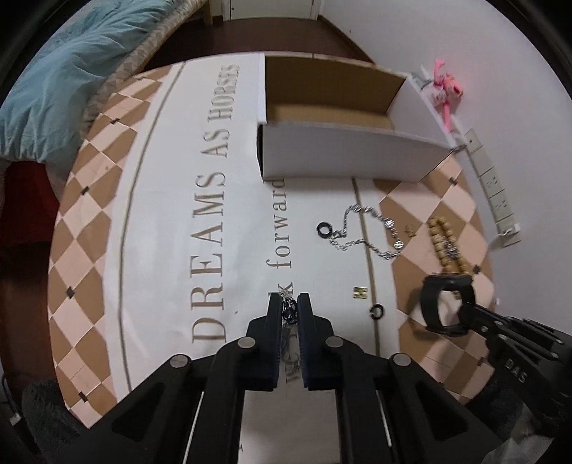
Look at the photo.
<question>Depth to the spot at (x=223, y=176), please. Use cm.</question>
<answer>20.6 cm</answer>
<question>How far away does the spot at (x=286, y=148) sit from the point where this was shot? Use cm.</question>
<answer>17.5 cm</answer>
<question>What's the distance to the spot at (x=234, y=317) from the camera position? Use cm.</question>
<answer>17.0 cm</answer>
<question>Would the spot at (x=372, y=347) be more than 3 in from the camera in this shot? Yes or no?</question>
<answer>yes</answer>
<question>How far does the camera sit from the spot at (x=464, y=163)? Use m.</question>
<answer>0.603 m</answer>
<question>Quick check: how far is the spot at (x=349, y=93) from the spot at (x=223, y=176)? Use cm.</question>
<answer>21.0 cm</answer>
